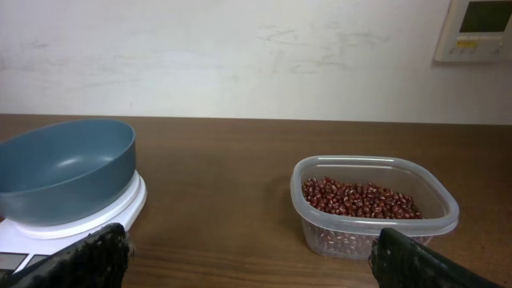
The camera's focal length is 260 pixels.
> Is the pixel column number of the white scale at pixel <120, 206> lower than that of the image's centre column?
yes
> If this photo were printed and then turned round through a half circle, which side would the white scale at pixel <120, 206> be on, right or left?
right
